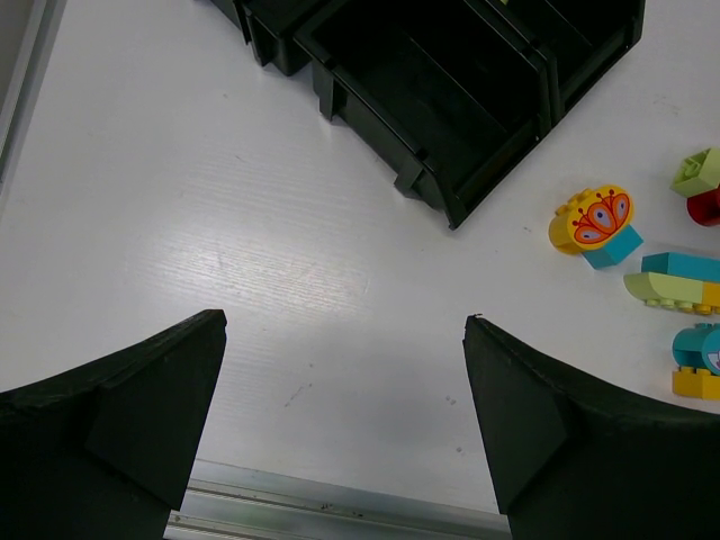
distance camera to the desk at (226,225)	0.365 m
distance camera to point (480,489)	0.358 m
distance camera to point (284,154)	0.375 m
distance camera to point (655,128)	0.402 m
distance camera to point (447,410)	0.363 m
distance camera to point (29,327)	0.346 m
